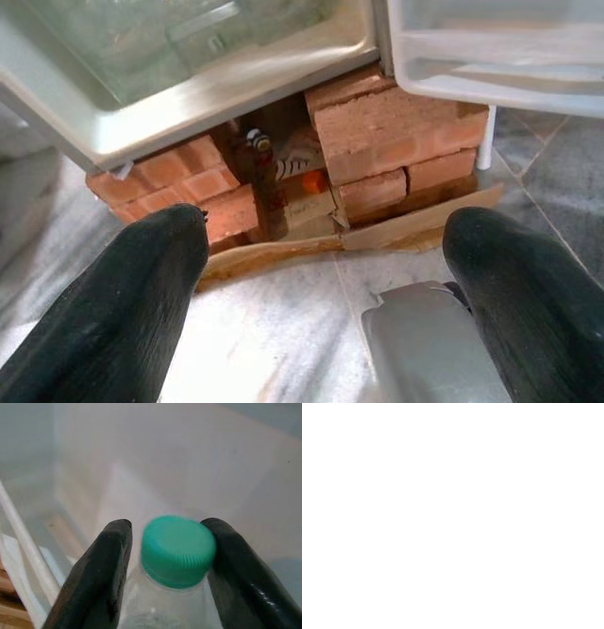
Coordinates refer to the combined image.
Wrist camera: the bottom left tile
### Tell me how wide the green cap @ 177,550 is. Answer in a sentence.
The real width of the green cap @ 177,550 is roughly 3.0cm.

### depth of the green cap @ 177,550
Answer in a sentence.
The distance between the lens and the green cap @ 177,550 is 7.3cm.

